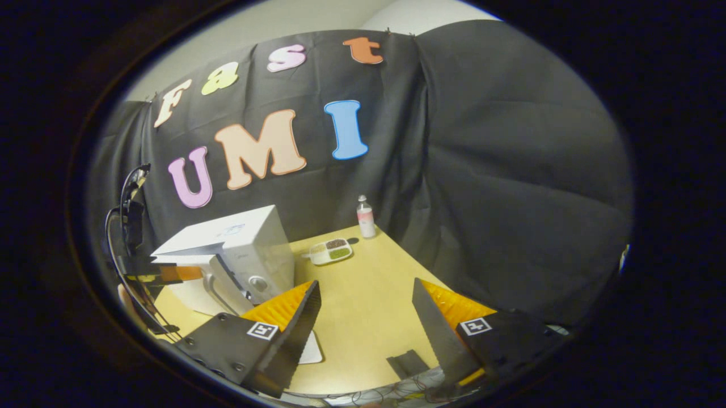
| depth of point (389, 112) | 72 centimeters |
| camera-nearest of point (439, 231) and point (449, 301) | point (449, 301) |
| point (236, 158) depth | 58 centimeters |
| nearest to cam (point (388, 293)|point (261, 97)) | point (388, 293) |
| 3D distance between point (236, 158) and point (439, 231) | 105 centimeters |
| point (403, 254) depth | 57 centimeters |
